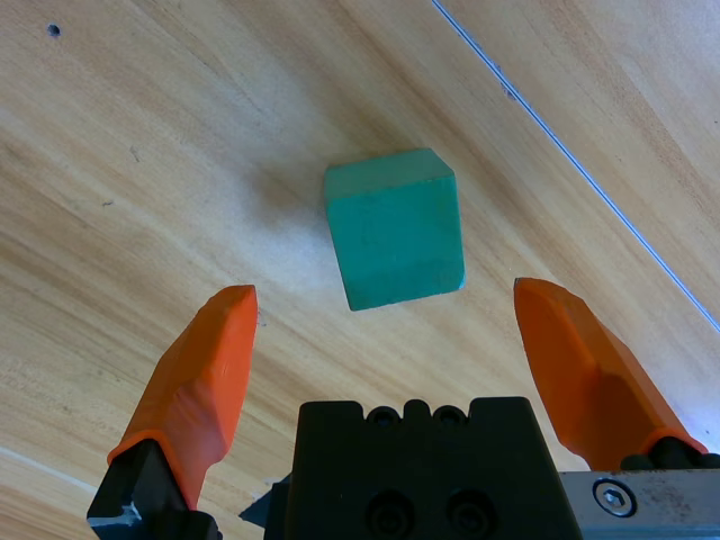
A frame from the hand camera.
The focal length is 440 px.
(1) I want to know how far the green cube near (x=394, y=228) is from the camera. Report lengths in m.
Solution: About 0.138 m.
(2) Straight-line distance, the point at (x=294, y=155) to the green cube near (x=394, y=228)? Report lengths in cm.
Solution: About 5.4 cm.
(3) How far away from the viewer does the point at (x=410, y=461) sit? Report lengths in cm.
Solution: About 6.8 cm.
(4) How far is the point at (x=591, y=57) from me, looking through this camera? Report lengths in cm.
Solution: About 15.5 cm.
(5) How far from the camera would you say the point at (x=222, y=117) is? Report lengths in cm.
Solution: About 15.8 cm.
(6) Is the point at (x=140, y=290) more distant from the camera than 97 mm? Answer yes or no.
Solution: Yes.
